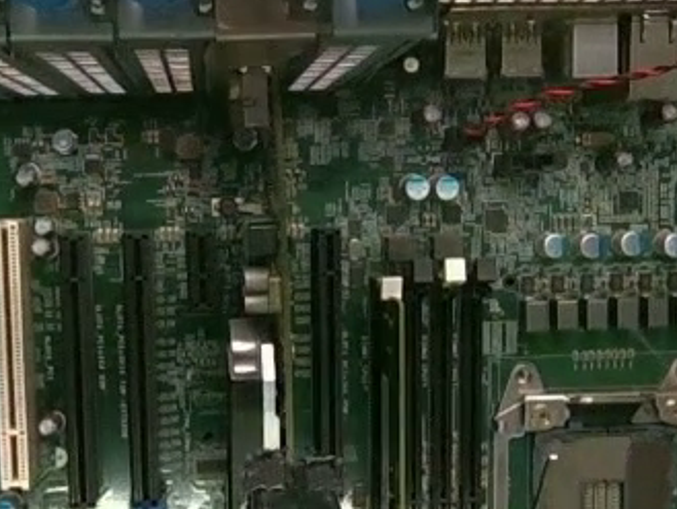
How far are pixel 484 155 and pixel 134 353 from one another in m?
0.133

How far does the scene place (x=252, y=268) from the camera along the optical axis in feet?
0.688

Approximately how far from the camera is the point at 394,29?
0.159 m

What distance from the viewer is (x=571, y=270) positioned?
0.284 m

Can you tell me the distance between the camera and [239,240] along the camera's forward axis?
0.870 feet

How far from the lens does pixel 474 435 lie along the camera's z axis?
28.1 cm

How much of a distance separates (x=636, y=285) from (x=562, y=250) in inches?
1.23

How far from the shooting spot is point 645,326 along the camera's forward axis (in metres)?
0.287

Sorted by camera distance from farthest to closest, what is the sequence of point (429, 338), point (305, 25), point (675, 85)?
point (429, 338)
point (675, 85)
point (305, 25)

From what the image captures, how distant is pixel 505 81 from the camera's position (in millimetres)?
273

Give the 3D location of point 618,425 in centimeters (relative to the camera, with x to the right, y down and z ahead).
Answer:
(9.5, 5.8, 29.0)

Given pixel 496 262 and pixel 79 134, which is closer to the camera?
pixel 79 134

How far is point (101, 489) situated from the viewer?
26.5 centimetres

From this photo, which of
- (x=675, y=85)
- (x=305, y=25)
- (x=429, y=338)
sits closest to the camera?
(x=305, y=25)

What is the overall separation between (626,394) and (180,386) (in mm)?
150

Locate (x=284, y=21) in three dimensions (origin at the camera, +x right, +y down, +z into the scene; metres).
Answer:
(-0.010, -0.045, 0.155)

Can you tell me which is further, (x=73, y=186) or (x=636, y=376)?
(x=636, y=376)

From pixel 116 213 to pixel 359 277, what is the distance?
3.26 inches

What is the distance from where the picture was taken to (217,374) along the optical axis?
0.881ft

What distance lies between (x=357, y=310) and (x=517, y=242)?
0.059 m

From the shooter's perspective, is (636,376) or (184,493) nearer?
(184,493)

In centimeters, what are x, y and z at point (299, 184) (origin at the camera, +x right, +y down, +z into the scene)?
(-1.3, -2.3, 26.8)

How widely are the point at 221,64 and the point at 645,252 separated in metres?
0.170
